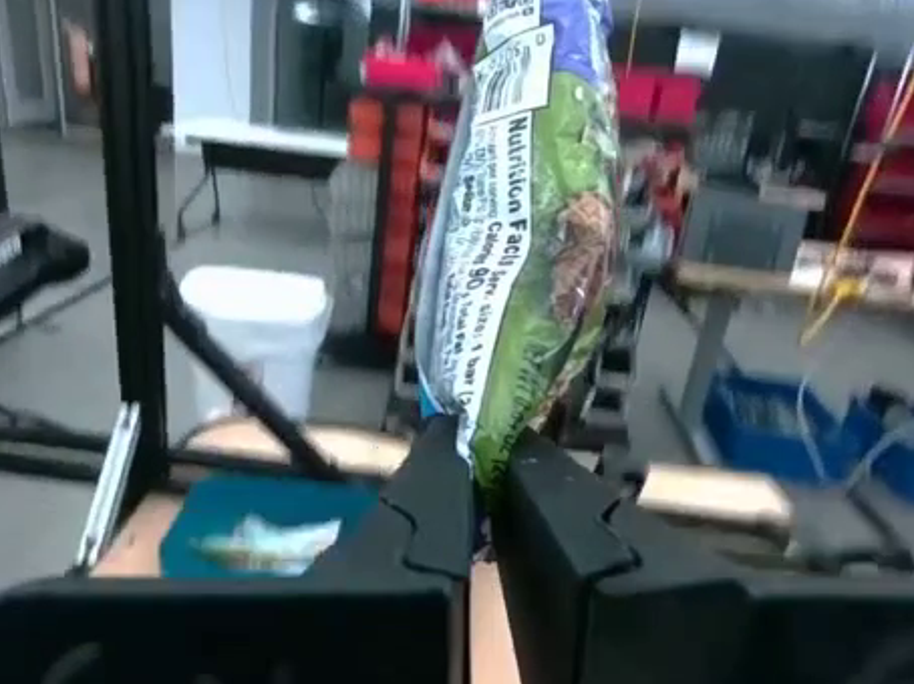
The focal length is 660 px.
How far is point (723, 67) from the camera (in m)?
4.241
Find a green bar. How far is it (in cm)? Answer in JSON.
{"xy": [532, 208], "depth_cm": 10.2}
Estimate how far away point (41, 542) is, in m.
1.712
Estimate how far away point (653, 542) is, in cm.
6.5
